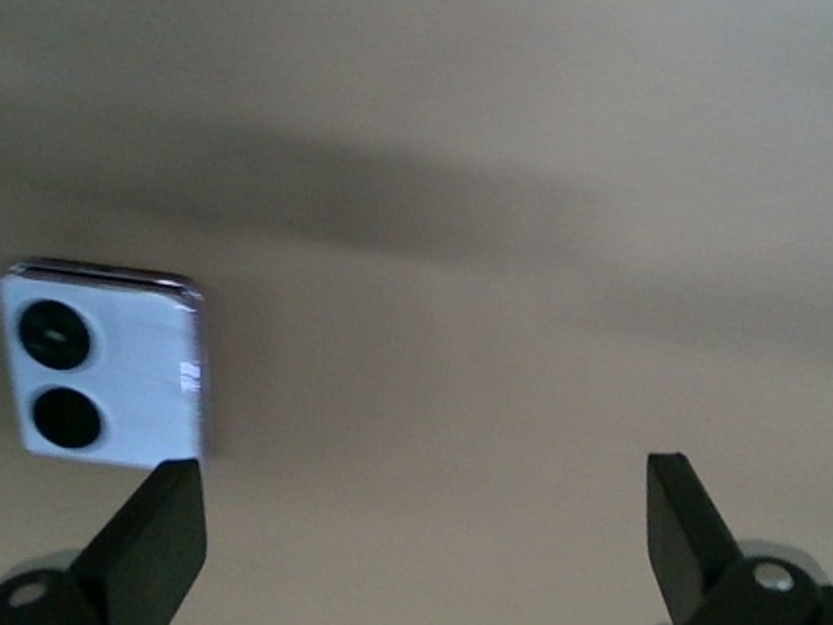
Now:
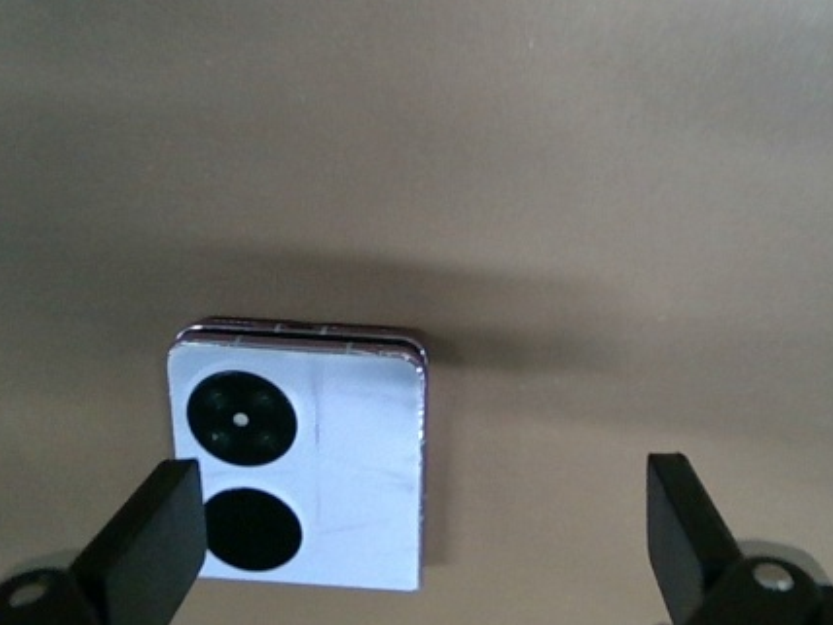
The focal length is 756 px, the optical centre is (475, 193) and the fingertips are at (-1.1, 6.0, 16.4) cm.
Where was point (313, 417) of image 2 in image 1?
[111, 338]
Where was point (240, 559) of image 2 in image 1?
[58, 438]
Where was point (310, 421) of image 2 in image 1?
[109, 341]
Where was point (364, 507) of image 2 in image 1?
[148, 405]
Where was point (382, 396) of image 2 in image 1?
[160, 325]
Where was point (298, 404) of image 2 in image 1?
[99, 327]
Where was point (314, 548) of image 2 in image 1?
[113, 434]
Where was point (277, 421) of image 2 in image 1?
[82, 338]
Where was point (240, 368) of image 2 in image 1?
[52, 298]
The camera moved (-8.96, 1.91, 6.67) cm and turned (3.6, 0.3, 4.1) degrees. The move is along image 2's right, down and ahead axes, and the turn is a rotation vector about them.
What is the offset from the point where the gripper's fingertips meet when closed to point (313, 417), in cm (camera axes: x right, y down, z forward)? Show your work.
In image 1: (111, 338)
Lens distortion: small
With the camera's turn undone = (111, 338) rotated by (-3.6, -0.3, -4.1) degrees = (114, 415)
Parallax in x = 114 - 313 = -199 px
Pixels from centre = 114 - 475 = -361 px
Depth = (focal length * move right - pixels from centre * move ahead) / parallax = (756 * (-8.96) - (-361) * 6.67) / (-199) = (-6773.76 - (-2407.87)) / (-199) = -4365.89 / (-199) = 21.9 cm
Right of the camera = (x - centre x) * depth / focal length = (313 - 475) * 21.9 / 756 = -4.7 cm
Down from the camera = (y - centre y) * depth / focal length = (417 - 193) * 21.9 / 756 = 6.5 cm
From the fingertips = (right, down, depth) - fingertips = (-4.7, 6.5, 21.9) - (-1.1, 6.0, 16.4) = (-3.6, 0.5, 5.5) cm
Would the fingertips close on that exact spot? no
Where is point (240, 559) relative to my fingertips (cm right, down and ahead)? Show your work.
In image 1: (58, 438)
Lens distortion: small
With the camera's turn undone = (58, 438) rotated by (-3.6, -0.3, -4.1) degrees = (64, 523)
Parallax in x = 64 - 240 = -176 px
Pixels from centre = 64 - 475 = -411 px
Depth = (focal length * move right - pixels from centre * move ahead) / parallax = (756 * (-8.96) - (-411) * 6.67) / (-176) = (-6773.76 - (-2741.37)) / (-176) = -4032.39 / (-176) = 22.9 cm
Right of the camera = (x - centre x) * depth / focal length = (240 - 475) * 22.9 / 756 = -7.1 cm
Down from the camera = (y - centre y) * depth / focal length = (559 - 193) * 22.9 / 756 = 11.1 cm
From the fingertips = (right, down, depth) - fingertips = (-7.1, 11.1, 22.9) - (-1.1, 6.0, 16.4) = (-6.0, 5.1, 6.5) cm
Would the fingertips close on that exact spot? no
